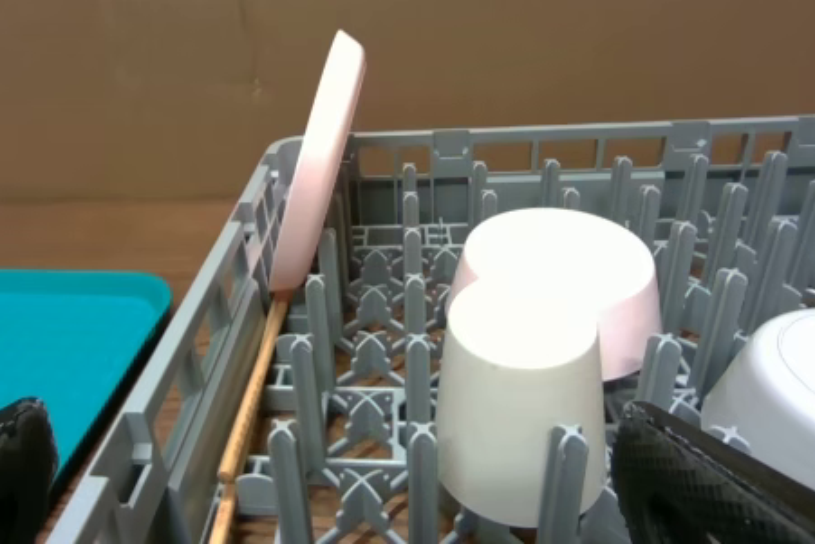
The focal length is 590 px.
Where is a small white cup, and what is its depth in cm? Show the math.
Position in the image: (523, 360)
Edges: (438, 403), (602, 403)
Size in pixels = 602 − 438 = 164 px
Actual size ≈ 6.4 cm
Depth = focal length × actual size ÷ size in pixels = 590 × 6.4 ÷ 164 = 23.0 cm
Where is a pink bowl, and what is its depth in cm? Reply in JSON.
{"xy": [559, 252], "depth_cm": 31.9}
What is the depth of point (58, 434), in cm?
35.2
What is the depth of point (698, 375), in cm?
32.8
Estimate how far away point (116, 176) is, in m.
0.671
